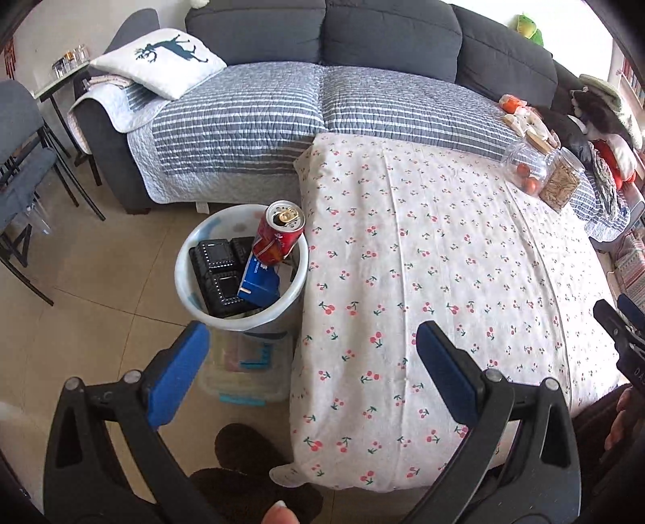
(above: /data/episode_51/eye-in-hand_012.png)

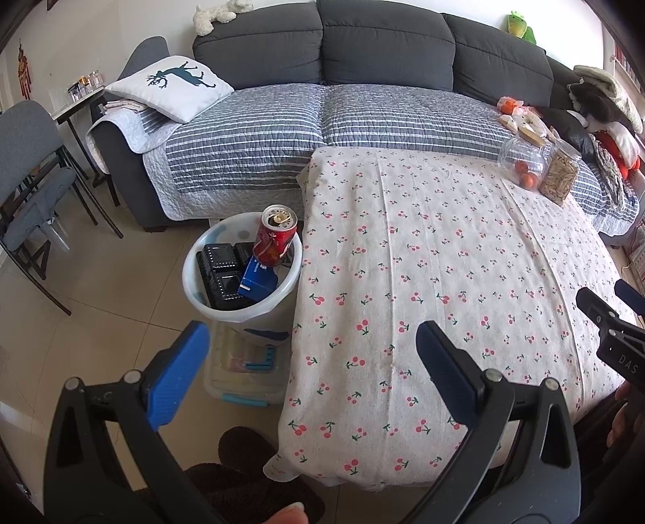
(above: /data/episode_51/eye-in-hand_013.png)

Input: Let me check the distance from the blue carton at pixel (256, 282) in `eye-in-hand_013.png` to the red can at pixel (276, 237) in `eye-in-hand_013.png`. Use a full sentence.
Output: A straight line from the blue carton at pixel (256, 282) in `eye-in-hand_013.png` to the red can at pixel (276, 237) in `eye-in-hand_013.png` would be 7.2 cm long.
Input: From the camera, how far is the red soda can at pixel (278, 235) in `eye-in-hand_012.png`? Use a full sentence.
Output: The camera sees the red soda can at pixel (278, 235) in `eye-in-hand_012.png` at a depth of 29.1 cm.
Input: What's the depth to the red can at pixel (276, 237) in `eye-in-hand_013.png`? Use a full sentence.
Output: Looking through the camera, the red can at pixel (276, 237) in `eye-in-hand_013.png` is about 32.3 cm away.
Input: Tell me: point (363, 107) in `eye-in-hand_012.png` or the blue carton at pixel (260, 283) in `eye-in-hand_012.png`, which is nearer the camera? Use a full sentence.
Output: Between the blue carton at pixel (260, 283) in `eye-in-hand_012.png` and point (363, 107) in `eye-in-hand_012.png`, the nearer to the camera turns out to be the blue carton at pixel (260, 283) in `eye-in-hand_012.png`.
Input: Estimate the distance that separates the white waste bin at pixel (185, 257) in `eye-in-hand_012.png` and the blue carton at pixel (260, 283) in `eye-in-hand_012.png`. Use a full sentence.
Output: A straight line from the white waste bin at pixel (185, 257) in `eye-in-hand_012.png` to the blue carton at pixel (260, 283) in `eye-in-hand_012.png` would be 12.0 cm long.
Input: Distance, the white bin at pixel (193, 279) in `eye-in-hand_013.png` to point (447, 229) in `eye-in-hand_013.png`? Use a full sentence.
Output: The vector from the white bin at pixel (193, 279) in `eye-in-hand_013.png` to point (447, 229) in `eye-in-hand_013.png` has a length of 40.4 cm.
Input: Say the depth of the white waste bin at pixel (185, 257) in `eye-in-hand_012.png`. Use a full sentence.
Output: The estimated depth of the white waste bin at pixel (185, 257) in `eye-in-hand_012.png` from the camera is 32.7 cm.
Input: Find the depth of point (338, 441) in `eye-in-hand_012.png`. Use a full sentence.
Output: Point (338, 441) in `eye-in-hand_012.png` appears at a camera distance of 18.7 cm.
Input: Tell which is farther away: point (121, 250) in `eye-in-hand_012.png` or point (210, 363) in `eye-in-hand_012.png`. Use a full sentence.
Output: Of point (121, 250) in `eye-in-hand_012.png` and point (210, 363) in `eye-in-hand_012.png`, the one with the larger depth is point (121, 250) in `eye-in-hand_012.png`.
